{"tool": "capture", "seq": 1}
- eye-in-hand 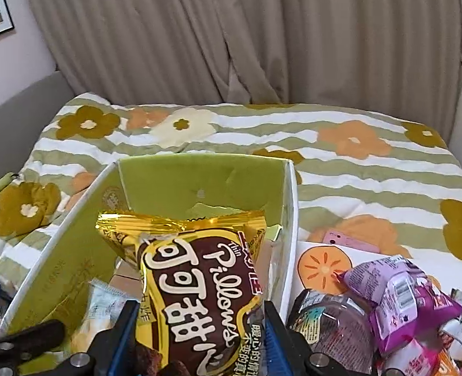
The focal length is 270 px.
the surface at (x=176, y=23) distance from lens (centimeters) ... 110.4
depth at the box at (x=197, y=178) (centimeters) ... 35.8
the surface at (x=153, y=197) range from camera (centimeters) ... 37.8
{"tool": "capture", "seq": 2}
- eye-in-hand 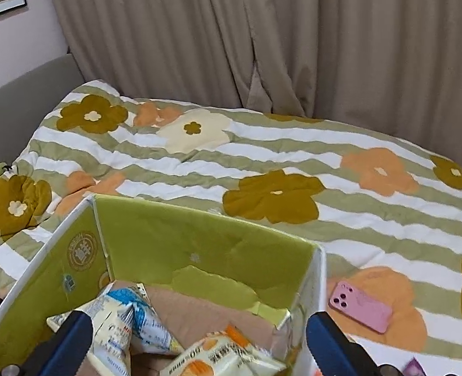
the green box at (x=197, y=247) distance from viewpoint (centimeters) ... 26.3
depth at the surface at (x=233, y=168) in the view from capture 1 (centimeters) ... 34.0
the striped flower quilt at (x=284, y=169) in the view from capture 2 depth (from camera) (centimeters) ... 79.4
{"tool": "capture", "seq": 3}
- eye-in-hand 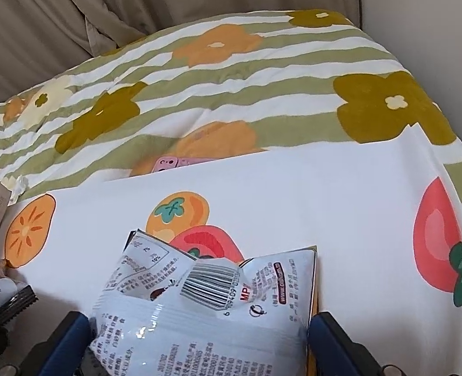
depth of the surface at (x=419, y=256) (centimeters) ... 12.5
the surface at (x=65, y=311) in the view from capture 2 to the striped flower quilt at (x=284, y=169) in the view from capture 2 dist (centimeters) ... 68.7
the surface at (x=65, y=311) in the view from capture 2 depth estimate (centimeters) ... 22.6
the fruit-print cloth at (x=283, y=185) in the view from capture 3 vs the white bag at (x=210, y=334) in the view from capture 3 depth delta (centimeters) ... 8.7
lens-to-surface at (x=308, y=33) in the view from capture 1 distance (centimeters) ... 102.2
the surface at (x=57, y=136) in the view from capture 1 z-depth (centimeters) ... 96.2
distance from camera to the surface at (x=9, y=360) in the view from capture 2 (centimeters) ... 14.6
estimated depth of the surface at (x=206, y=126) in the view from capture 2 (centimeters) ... 96.8
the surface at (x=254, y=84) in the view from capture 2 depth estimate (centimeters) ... 111.8
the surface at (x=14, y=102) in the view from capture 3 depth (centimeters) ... 91.7
